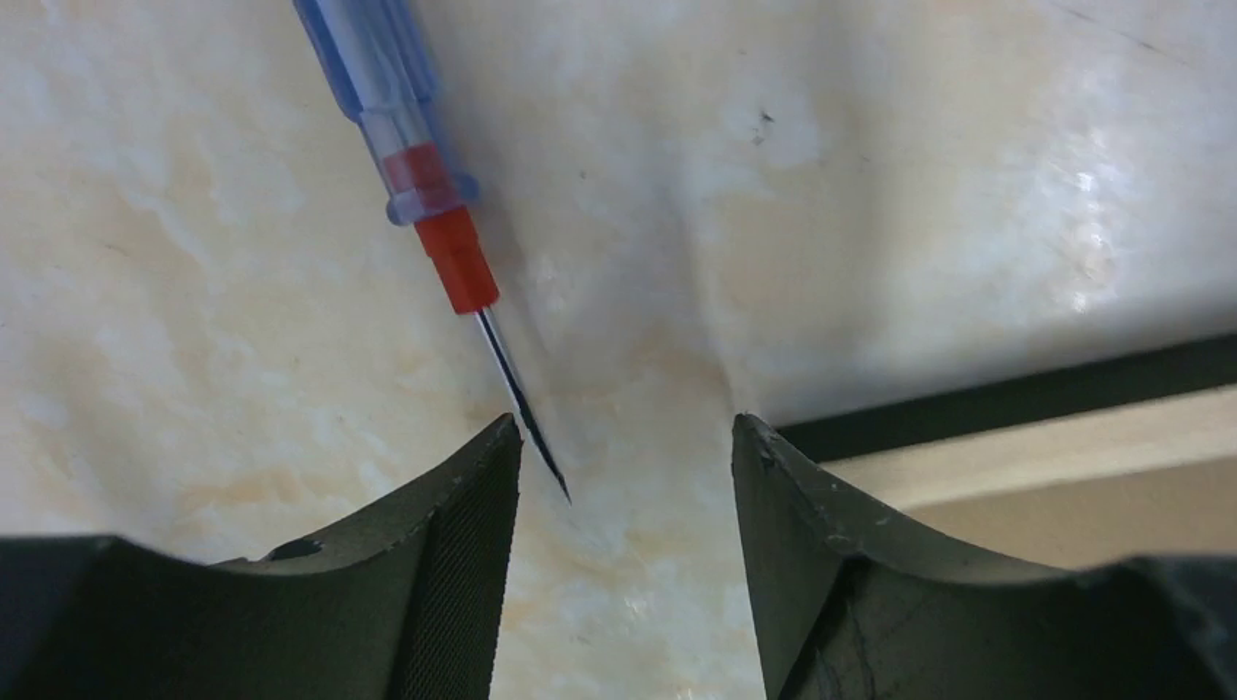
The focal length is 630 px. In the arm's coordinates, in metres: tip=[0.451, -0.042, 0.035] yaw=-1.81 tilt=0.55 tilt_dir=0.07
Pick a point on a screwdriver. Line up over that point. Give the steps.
Screwdriver: at (362, 32)
Going straight down, the gripper lands at: (638, 406)
Gap right in the image ≈ -0.054 m
Gap up in the image ≈ 0.085 m
Image right, in the arm's axes = (cos(yaw), sin(yaw)) = (cos(-1.81), sin(-1.81)) = (-0.237, -0.972)
Image up, in the arm's axes = (-sin(yaw), cos(yaw)) = (0.972, -0.237)
Move = gap right * image right + gap up * image up = -0.054 * (-0.237, -0.972) + 0.085 * (0.972, -0.237) = (0.095, 0.032) m
Goal = tip + move = (0.451, -0.042) + (0.095, 0.032) = (0.546, -0.010) m
Length of the move = sqrt(0.095^2 + 0.032^2) = 0.100 m
Already lined up (within 0.02 m)? 0.100 >= 0.02, so no
